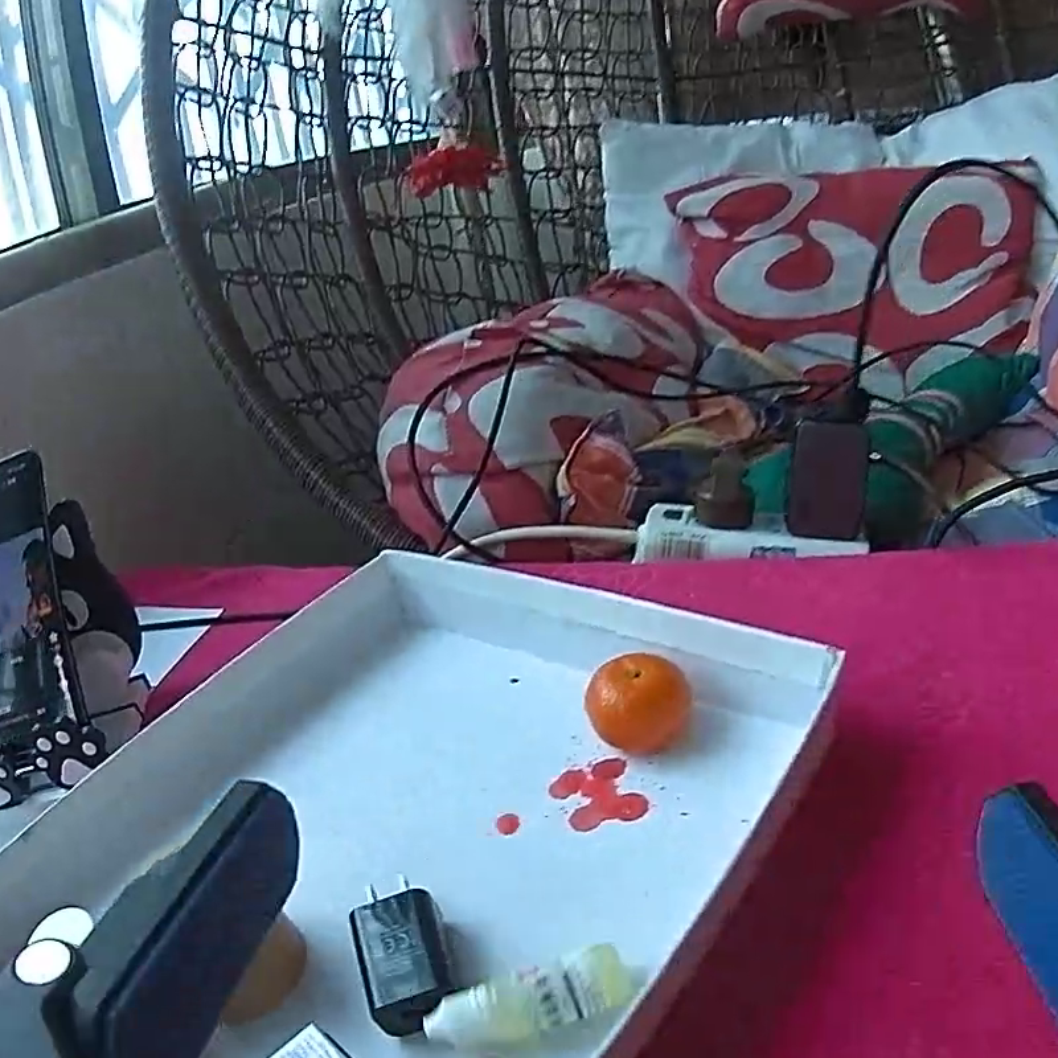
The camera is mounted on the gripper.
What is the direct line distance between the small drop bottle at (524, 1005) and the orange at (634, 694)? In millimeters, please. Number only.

128

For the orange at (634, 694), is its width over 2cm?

yes

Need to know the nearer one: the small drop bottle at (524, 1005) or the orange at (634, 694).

small drop bottle

